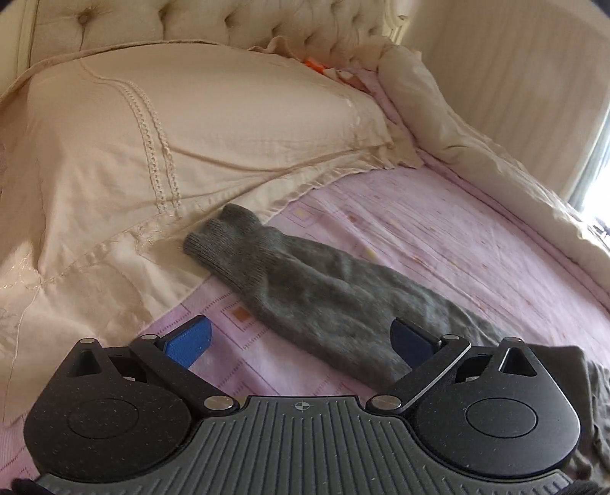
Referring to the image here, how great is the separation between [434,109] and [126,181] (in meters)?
0.64

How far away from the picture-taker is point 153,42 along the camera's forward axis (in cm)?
33.8

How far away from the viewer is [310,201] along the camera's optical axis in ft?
0.98

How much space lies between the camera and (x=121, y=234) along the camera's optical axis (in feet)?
0.55

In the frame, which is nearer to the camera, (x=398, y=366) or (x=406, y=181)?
(x=398, y=366)

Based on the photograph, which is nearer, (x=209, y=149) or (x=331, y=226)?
(x=209, y=149)

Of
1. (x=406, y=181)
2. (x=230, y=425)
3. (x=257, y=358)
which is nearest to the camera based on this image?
(x=230, y=425)

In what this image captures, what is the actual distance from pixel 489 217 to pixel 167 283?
56.2 cm

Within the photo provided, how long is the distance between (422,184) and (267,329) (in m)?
0.42

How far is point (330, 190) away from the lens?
1.096ft

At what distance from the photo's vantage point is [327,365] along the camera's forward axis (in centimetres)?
15.9

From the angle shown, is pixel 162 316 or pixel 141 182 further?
pixel 141 182

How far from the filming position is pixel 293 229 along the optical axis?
0.25m

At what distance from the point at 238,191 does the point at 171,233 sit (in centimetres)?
7.9

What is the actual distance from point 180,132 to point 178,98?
0.136 feet

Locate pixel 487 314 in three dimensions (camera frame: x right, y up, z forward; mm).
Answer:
(185, -60, 235)

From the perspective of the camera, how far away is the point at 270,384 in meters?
0.14

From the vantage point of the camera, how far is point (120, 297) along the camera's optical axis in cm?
14.7

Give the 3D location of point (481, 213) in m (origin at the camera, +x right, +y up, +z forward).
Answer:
(0.354, 0.081, 0.474)

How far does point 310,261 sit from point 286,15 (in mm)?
693

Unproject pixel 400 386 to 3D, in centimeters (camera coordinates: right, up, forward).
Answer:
(2.7, -3.5, 6.7)

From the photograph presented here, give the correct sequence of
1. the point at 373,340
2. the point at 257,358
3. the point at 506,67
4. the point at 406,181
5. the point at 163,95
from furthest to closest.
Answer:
the point at 506,67 → the point at 406,181 → the point at 163,95 → the point at 373,340 → the point at 257,358

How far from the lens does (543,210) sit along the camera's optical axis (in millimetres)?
472
